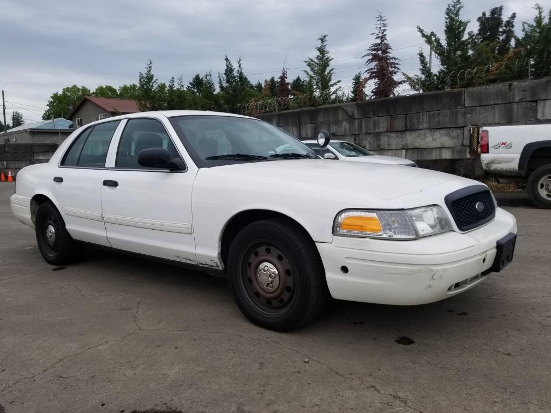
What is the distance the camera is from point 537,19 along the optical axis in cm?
1108

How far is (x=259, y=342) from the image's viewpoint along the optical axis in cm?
299

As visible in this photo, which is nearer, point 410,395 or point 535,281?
point 410,395

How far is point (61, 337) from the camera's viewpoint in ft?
10.4

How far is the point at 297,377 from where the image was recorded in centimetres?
254

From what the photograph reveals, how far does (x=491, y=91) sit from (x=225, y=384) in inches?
383

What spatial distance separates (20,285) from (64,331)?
149 centimetres

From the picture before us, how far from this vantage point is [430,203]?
2776mm

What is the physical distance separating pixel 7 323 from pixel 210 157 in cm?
191

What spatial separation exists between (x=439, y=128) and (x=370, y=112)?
1.85 meters

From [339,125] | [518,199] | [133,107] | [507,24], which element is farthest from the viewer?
[133,107]

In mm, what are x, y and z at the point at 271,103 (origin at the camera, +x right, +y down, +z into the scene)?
(-127, -3214, 14725)

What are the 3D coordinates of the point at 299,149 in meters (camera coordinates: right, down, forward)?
(0.22, -0.53, 4.38)

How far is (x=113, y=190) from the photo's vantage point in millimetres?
4068

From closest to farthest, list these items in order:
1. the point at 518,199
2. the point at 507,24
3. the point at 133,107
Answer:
1. the point at 518,199
2. the point at 507,24
3. the point at 133,107

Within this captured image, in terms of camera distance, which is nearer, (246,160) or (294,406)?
(294,406)

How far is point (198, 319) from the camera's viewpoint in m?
3.43

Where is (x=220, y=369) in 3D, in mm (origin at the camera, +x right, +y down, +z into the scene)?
(-308, 913, 2659)

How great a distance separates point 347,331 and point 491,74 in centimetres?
949

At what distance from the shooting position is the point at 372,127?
39.7 feet

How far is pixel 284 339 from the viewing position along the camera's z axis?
3024 mm

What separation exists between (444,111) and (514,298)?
796 centimetres

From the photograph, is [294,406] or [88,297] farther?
[88,297]
